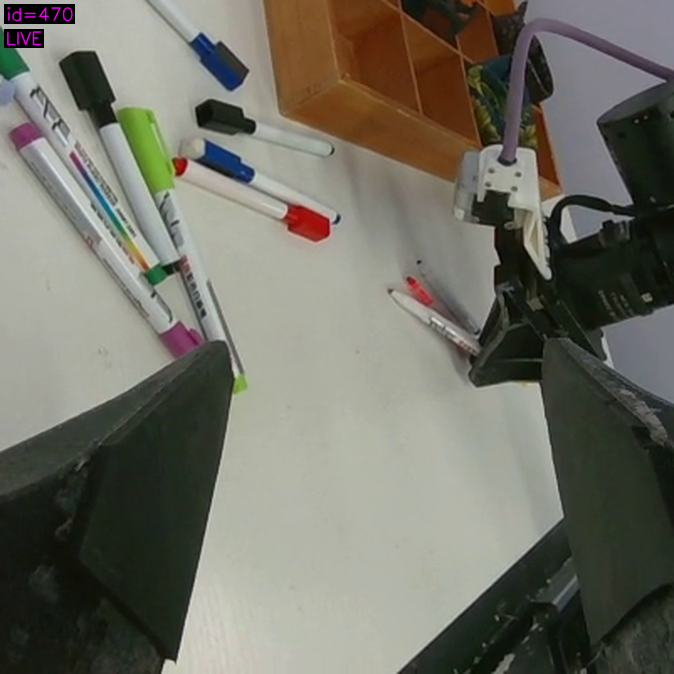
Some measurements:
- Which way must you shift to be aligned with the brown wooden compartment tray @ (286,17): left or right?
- left
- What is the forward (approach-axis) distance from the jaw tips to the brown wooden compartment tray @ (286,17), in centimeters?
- about 29.6 centimetres
